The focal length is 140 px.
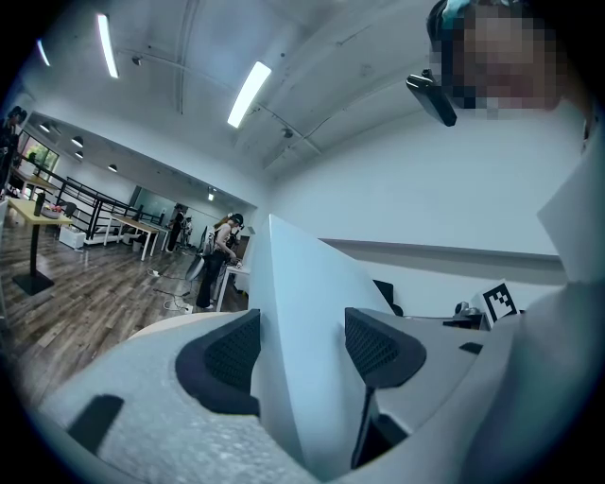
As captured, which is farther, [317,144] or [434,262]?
[317,144]

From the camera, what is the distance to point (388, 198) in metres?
1.152

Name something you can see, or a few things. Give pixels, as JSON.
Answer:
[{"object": "folder", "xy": [297, 312]}]

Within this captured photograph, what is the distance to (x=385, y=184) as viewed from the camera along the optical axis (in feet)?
3.996

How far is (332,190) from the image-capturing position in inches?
70.19

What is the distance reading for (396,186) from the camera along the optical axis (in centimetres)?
112.3

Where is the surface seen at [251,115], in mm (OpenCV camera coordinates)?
(-878, -2186, 1990)

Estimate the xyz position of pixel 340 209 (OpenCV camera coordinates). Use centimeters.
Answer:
(44.2, -33.6, 156.7)

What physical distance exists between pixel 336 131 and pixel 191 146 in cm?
300.1

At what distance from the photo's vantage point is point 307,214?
2017mm

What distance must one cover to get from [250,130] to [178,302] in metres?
3.291

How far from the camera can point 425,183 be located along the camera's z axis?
2.995 feet

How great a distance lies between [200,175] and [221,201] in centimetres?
230.9

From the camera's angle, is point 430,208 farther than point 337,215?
No

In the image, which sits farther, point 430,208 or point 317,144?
point 317,144

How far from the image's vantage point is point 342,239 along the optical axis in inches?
55.86

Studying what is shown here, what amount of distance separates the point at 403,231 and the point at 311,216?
117.9 cm

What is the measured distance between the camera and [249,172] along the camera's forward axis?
321.6cm
